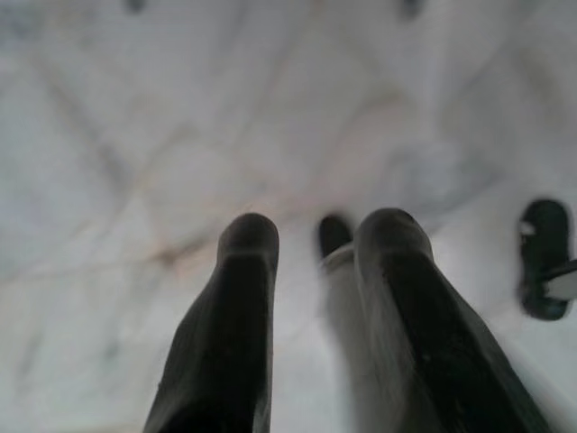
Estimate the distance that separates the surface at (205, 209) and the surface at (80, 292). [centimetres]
About 28.8cm.

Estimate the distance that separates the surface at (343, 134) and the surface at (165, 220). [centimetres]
About 33.1cm.

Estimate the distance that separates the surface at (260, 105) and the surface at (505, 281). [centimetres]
About 48.3cm.

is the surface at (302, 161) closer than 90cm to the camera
Yes.

